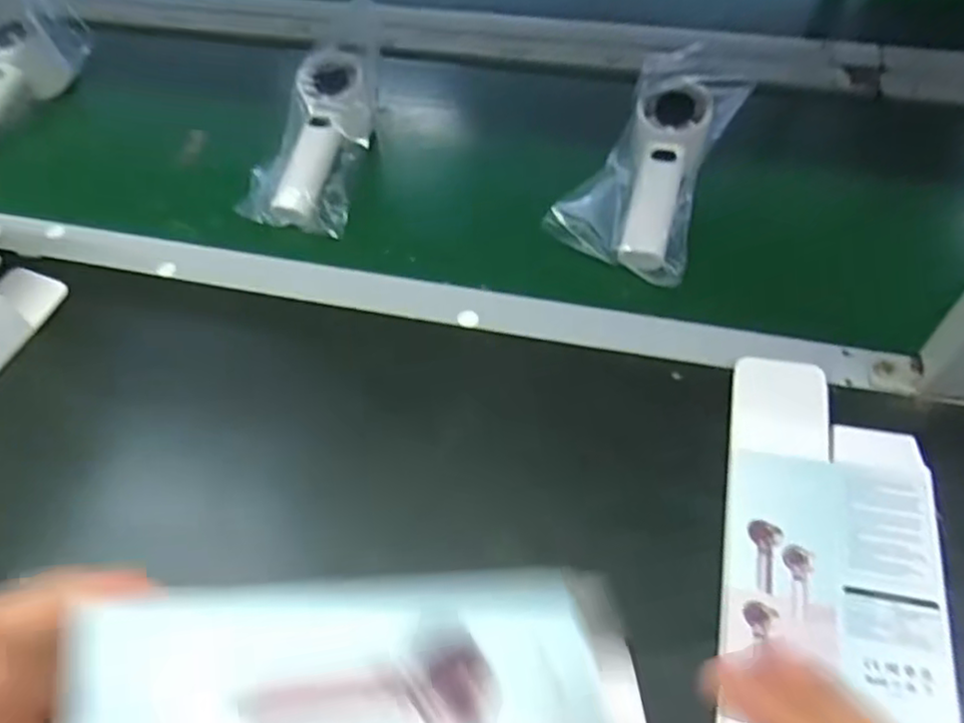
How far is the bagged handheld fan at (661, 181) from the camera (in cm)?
54.9
